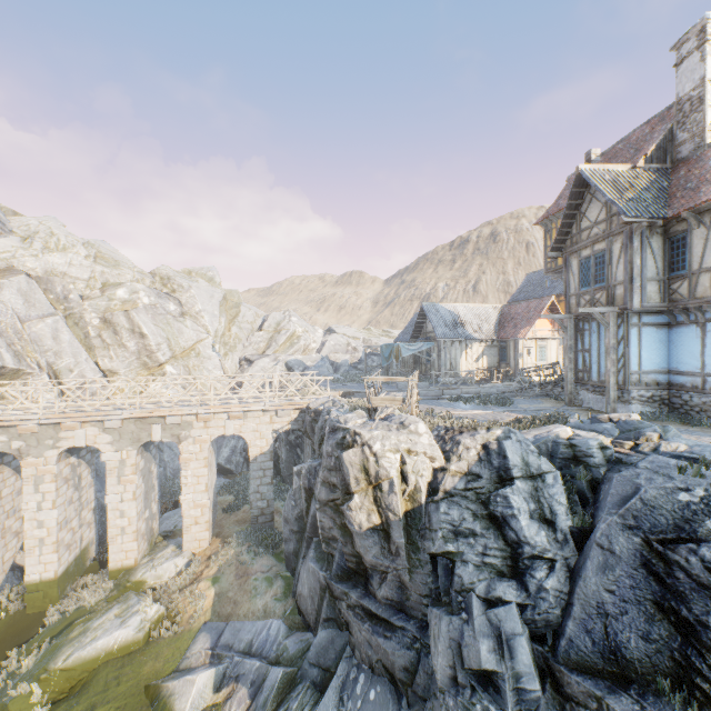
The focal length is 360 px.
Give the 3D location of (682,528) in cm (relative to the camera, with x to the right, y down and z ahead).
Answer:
(603, 319, 655)

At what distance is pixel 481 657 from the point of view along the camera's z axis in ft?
22.8

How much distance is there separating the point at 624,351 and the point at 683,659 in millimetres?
10133

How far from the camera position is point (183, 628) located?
12.4m

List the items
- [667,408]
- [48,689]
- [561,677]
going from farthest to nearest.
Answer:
[667,408]
[48,689]
[561,677]

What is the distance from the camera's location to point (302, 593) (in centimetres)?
1199

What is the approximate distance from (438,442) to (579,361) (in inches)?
389

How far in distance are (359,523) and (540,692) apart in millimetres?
4948

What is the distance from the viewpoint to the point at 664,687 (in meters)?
6.00

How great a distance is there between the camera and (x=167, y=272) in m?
36.7

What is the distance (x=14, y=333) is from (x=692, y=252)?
3524 cm

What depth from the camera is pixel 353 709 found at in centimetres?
899

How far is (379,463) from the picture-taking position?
31.8ft

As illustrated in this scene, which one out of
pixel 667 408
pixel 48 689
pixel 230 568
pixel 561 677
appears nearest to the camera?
pixel 561 677

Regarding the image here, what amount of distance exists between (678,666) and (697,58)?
19601mm

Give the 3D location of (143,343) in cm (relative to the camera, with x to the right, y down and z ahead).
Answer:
(-1801, -99, 3025)

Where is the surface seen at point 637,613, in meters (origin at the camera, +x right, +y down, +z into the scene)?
(5.15, 4.72, 6.50)

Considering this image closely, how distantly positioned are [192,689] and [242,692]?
1.36 m

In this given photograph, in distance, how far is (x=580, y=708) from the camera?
6.30 metres

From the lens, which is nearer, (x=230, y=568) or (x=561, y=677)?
(x=561, y=677)

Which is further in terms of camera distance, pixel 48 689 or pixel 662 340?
pixel 662 340

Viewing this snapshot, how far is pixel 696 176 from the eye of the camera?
40.7 ft
